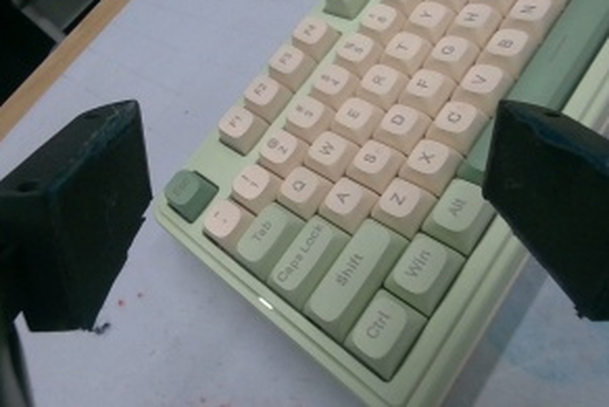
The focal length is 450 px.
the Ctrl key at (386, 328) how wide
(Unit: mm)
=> My estimate is 17 millimetres.
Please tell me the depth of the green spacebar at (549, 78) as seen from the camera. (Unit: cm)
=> Roughly 16.1 centimetres.
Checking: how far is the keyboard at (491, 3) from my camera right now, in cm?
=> Estimated at 19.1 centimetres.
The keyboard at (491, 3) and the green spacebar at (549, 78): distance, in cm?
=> Estimated: 4.8 centimetres.
